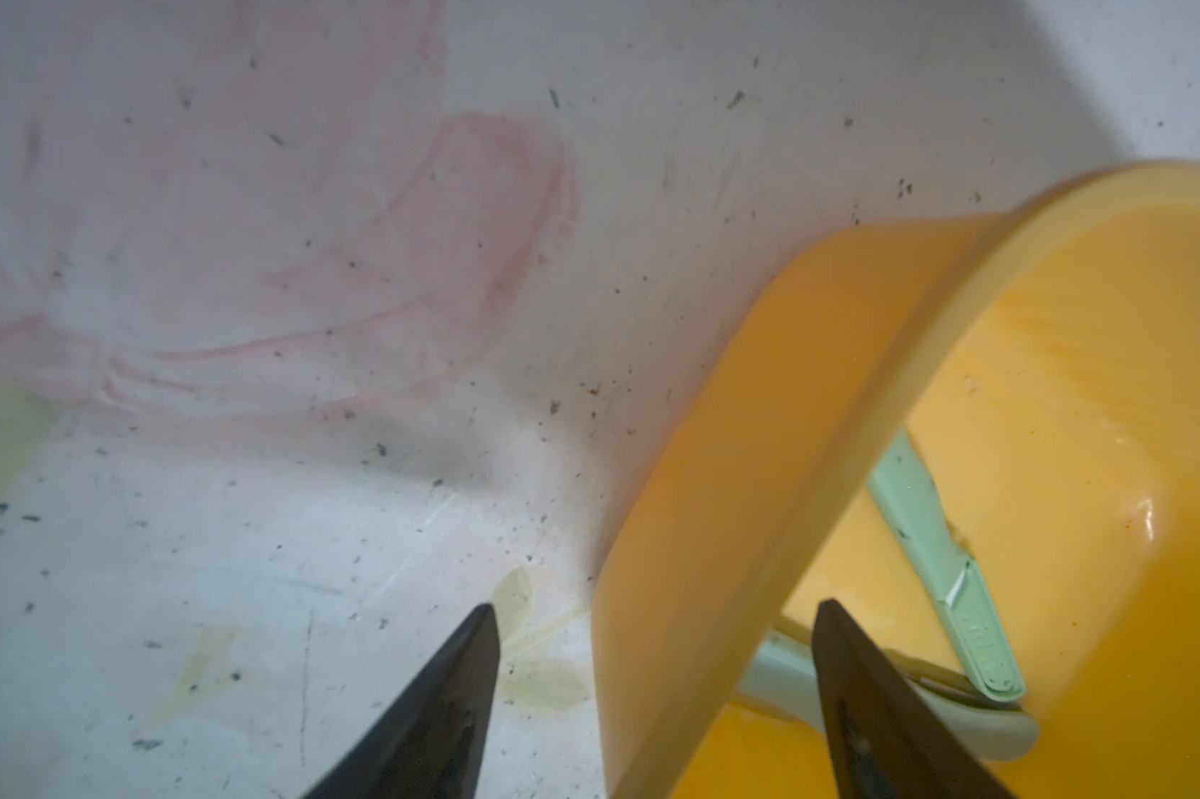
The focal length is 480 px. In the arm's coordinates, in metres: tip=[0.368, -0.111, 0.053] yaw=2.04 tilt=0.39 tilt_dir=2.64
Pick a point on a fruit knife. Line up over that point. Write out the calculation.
Fruit knife: pixel (940, 572)
Spot straight below the gripper: (615, 526)
Error right in the picture ≈ 0.105 m
Error up in the picture ≈ -0.031 m
Picture right, in the arm's axes = (cos(yaw), sin(yaw)) = (cos(2.04), sin(2.04)) = (-0.452, 0.892)
Picture up, in the arm's axes = (-sin(yaw), cos(yaw)) = (-0.892, -0.452)
Move = error right · picture right + error up · picture up = 0.105 · (-0.452, 0.892) + (-0.031) · (-0.892, -0.452) = (-0.020, 0.108) m
Target = tip + move = (0.368, -0.111) + (-0.020, 0.108) = (0.348, -0.003) m
Length of the move = √((-0.020)² + 0.108²) = 0.110 m
Lined up already (within 0.02 m)? 0.110 ≥ 0.02, so no
